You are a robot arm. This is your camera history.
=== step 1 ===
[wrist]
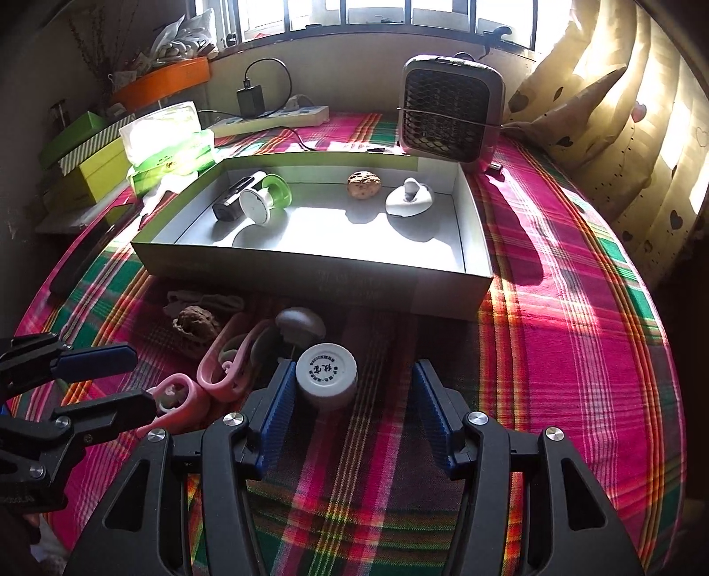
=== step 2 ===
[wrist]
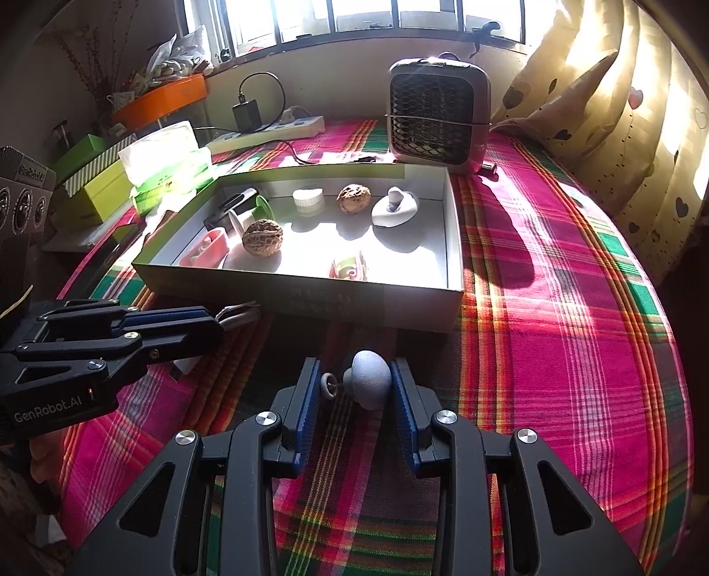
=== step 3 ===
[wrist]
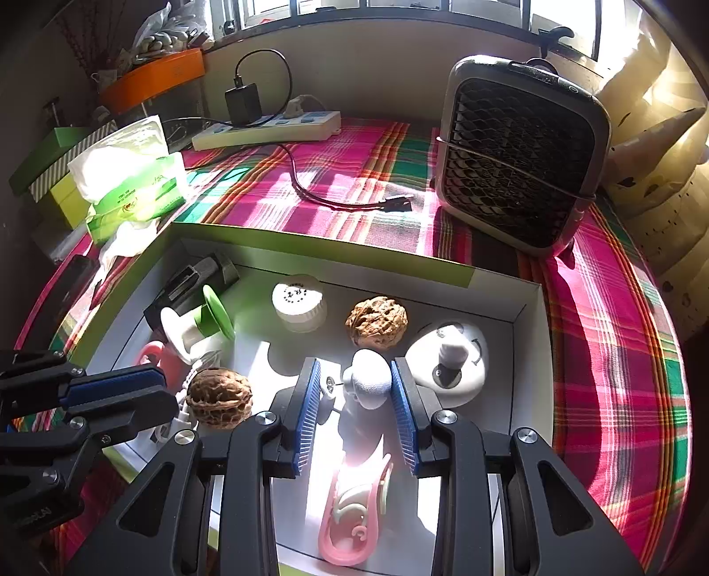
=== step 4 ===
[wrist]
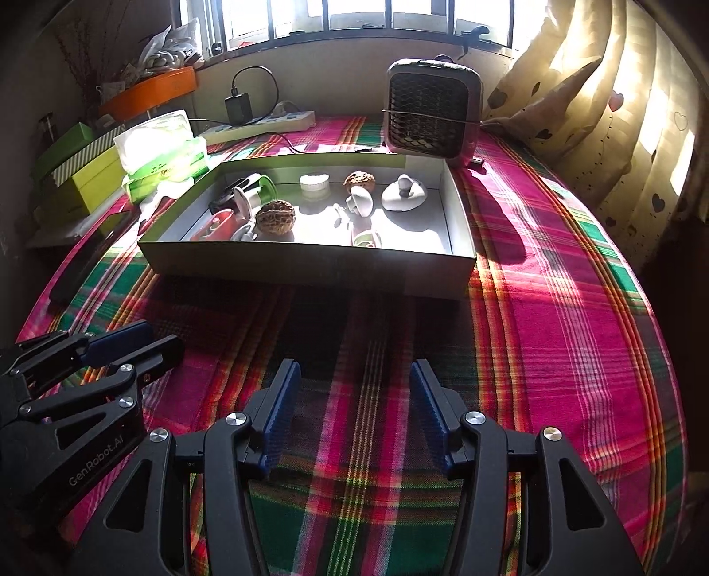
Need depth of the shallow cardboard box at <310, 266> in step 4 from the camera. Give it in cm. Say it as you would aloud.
sixteen centimetres
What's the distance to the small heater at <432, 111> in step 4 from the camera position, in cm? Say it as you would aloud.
twenty-four centimetres
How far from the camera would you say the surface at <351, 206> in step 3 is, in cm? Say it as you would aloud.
twenty-one centimetres
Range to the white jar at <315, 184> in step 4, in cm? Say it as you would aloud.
twenty-three centimetres
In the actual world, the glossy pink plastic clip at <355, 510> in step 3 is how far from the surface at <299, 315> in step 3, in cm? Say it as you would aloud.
nine centimetres
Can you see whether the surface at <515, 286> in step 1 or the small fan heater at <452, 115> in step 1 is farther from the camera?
the small fan heater at <452, 115> in step 1
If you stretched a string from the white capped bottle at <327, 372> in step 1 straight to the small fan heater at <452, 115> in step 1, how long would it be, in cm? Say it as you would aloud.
twenty-seven centimetres
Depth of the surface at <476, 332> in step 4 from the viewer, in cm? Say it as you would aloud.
fifteen centimetres
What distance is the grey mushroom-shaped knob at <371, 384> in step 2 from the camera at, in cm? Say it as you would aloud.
ten centimetres
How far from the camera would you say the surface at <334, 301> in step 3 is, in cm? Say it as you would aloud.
fifteen centimetres
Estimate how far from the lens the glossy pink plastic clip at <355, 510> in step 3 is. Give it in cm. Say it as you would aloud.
eight centimetres
